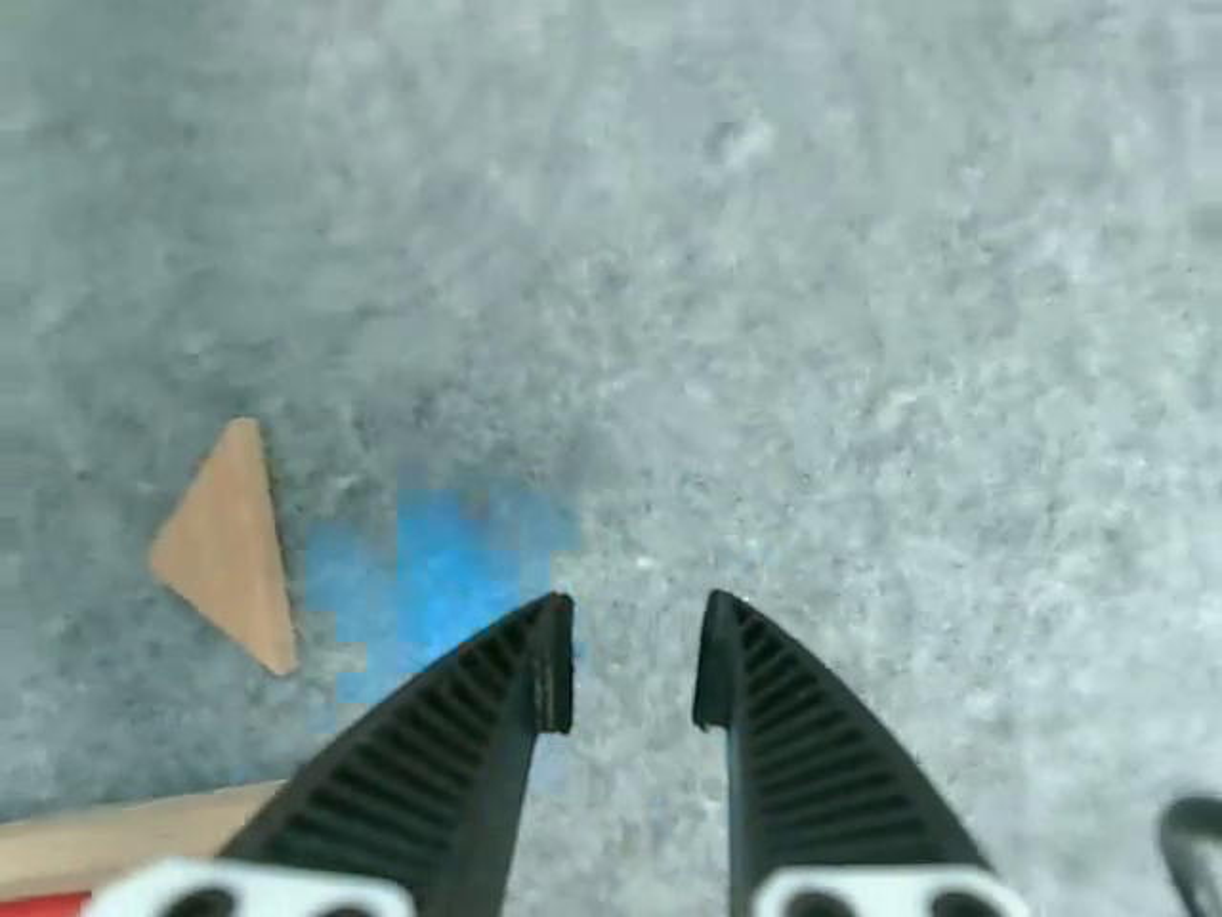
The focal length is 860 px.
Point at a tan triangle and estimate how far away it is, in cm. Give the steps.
Position in the image: (214, 553)
Edges: (149, 564), (277, 543)
Span in the image = √((277 − 149)² + (564 − 543)²) = 130 px
Physical span ≈ 2.4 cm
Distance = focal length × physical span ÷ span in the image = 860 × 2.4 ÷ 130 = 15.9 cm
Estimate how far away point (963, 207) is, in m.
0.149
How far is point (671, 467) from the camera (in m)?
0.161
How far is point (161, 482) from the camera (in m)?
0.174
